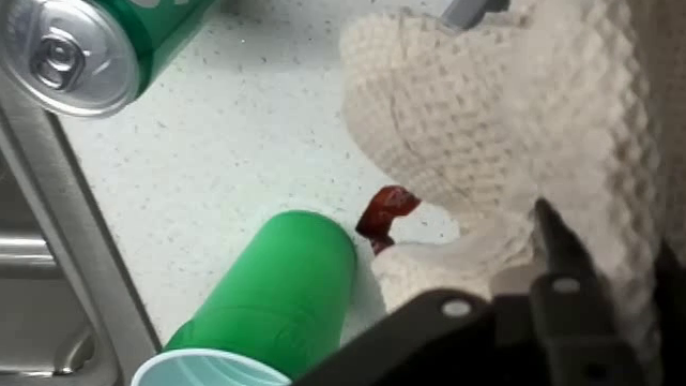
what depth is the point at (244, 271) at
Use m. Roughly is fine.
roughly 0.40 meters
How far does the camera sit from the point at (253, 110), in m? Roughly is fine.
roughly 0.41 meters
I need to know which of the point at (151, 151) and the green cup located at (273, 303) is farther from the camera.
the point at (151, 151)
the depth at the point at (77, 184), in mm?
roughly 471 millimeters
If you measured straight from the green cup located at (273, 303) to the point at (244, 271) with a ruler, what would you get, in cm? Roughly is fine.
roughly 3 centimeters
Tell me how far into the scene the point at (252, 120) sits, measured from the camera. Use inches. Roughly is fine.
roughly 16 inches
